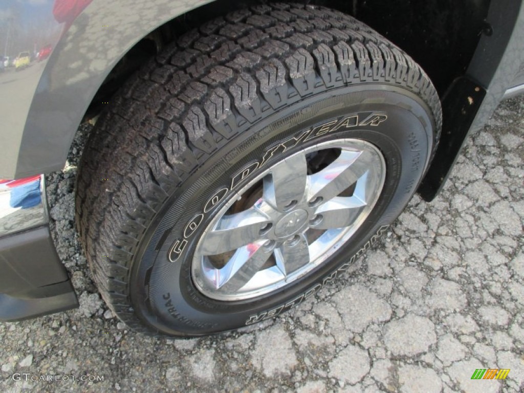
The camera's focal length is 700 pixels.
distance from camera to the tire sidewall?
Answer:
approximately 1.16 m
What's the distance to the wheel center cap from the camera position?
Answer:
approximately 1.37 m
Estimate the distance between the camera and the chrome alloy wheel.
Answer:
approximately 1.35 m
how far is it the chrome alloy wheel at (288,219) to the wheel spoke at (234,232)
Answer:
approximately 0.12 m
